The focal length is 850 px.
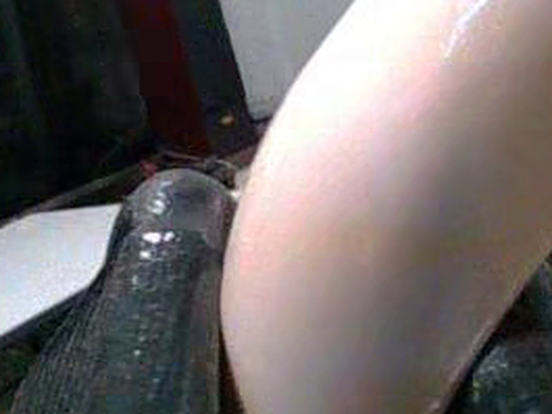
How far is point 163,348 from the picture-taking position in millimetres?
61

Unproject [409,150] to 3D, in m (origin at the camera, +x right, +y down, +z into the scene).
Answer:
(0.009, -0.004, 0.058)

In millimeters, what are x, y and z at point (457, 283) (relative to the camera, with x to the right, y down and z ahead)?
(13, 5, 60)

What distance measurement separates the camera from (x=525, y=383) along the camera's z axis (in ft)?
0.200

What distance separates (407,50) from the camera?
58 mm

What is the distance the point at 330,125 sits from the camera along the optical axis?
0.060m

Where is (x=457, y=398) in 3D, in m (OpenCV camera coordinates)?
(0.013, 0.014, 0.065)

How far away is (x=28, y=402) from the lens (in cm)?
6.0

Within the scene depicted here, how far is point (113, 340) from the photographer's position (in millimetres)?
61

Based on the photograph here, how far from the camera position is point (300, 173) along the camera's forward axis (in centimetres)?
6.1

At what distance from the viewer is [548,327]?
6.5 centimetres

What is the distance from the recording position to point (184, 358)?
0.200 feet
